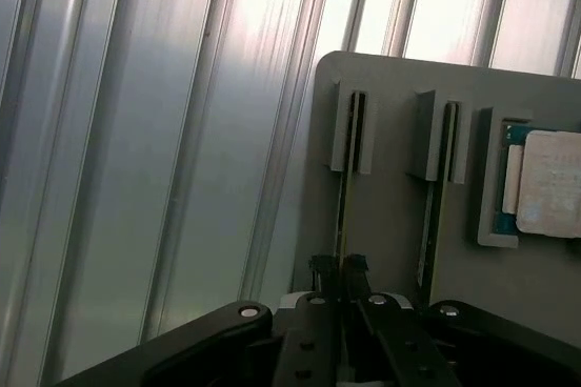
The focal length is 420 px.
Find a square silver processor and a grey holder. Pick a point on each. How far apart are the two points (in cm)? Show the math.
Square silver processor: at (561, 184), depth ≈ 16.9 cm
Grey holder: at (391, 229), depth ≈ 18.0 cm
Difference across the image ≈ 7.1 cm
Depth difference = 18.0 - 16.9 = 1.1 cm
Total distance = sqrt(difference across the image^2 + depth difference^2) = sqrt(7.1^2 + 1.1^2) = 7.2 cm
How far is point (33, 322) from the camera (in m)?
0.183
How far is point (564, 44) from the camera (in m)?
0.190
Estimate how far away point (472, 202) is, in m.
0.179
